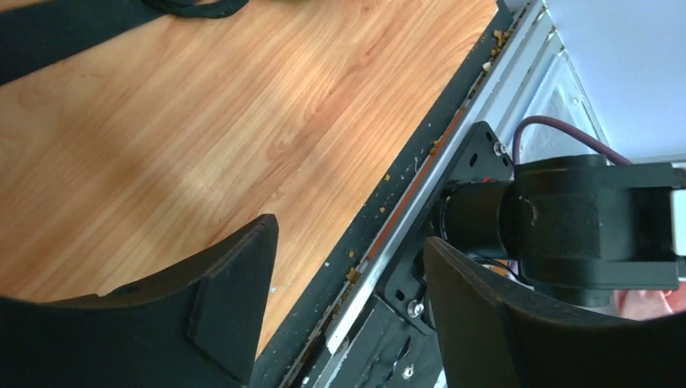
**Would the spot at pixel (259, 18) be more than 10 cm from the camera in this shot?**
Yes

**How far away does the spot at pixel (495, 199) sit from the point where this was shot? Answer in a sentence.**
From the look of it, the spot at pixel (495, 199) is 25.4 cm from the camera.

**Estimate how far from the lens the spot at pixel (392, 371) is. Answer in a sentence.**
The distance from the camera to the spot at pixel (392, 371) is 26.9 cm.

**what depth is the spot at pixel (511, 44) at
Answer in a sentence.**
The spot at pixel (511, 44) is at a depth of 38.6 cm.

**Checking: how far is the spot at pixel (502, 91) from the spot at pixel (454, 318)? Answer in a sentence.**
In the real scene, the spot at pixel (502, 91) and the spot at pixel (454, 318) are separated by 32.8 cm, point to point.

**How far is the spot at pixel (502, 91) from where the picture was taken? Answer in a sentence.**
The distance from the camera to the spot at pixel (502, 91) is 37.0 cm.

